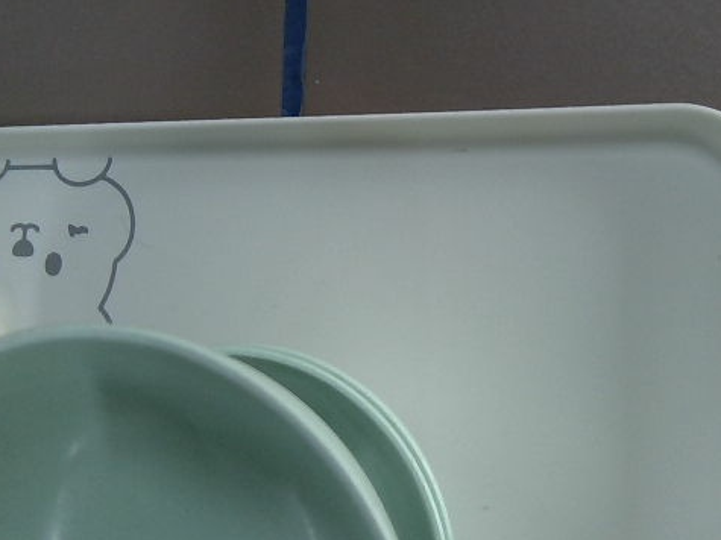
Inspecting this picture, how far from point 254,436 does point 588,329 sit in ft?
0.415

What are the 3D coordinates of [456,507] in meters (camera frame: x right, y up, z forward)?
(0.035, -0.087, 0.259)

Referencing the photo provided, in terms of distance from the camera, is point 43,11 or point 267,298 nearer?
point 267,298

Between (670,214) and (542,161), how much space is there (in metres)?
0.048

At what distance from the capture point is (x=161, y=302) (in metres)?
0.296

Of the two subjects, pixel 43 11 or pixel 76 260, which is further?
pixel 43 11

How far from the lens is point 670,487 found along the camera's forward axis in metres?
0.242

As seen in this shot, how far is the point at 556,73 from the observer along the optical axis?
26.6cm

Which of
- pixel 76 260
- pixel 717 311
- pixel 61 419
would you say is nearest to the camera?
pixel 61 419

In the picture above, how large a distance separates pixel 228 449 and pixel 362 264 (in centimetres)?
10.3

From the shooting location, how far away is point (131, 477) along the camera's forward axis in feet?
0.633

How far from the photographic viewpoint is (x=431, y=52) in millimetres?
279

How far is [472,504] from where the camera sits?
258 mm

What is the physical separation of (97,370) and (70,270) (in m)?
0.137

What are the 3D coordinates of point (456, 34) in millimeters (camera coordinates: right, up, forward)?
(38, 94, 277)

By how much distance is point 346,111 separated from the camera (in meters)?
0.286

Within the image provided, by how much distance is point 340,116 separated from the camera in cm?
28.6

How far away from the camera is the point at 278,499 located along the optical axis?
195 mm

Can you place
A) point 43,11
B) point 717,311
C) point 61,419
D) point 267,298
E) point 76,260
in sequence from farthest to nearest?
1. point 43,11
2. point 76,260
3. point 267,298
4. point 717,311
5. point 61,419

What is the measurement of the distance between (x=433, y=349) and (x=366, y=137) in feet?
0.287

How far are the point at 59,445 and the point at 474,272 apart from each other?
0.152 metres

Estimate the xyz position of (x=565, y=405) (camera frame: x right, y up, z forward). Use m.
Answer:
(0.073, -0.048, 0.253)

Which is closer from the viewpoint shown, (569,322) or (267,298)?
(569,322)
